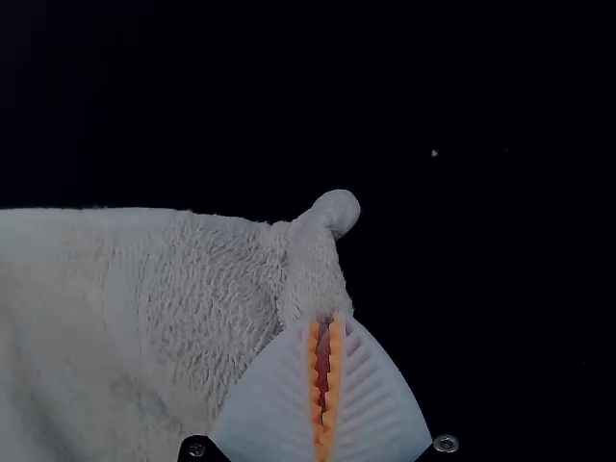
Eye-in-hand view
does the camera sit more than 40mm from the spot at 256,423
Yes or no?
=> yes
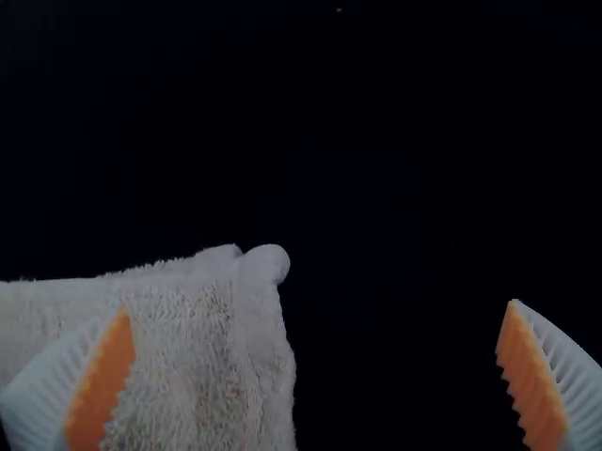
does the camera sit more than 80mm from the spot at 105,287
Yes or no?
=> yes
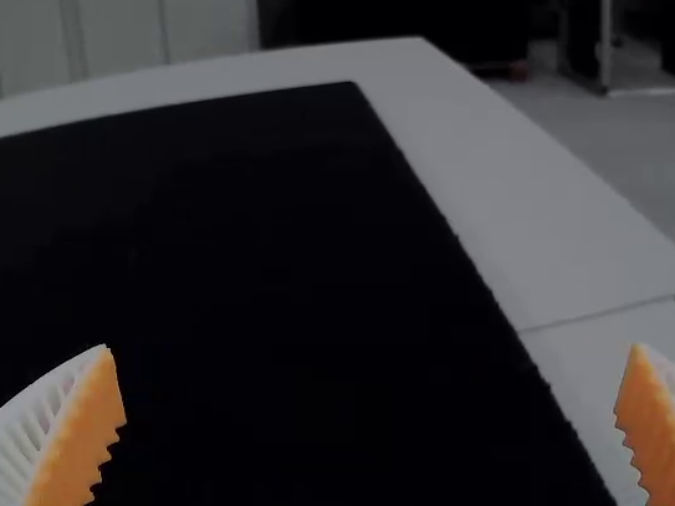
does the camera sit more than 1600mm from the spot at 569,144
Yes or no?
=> yes
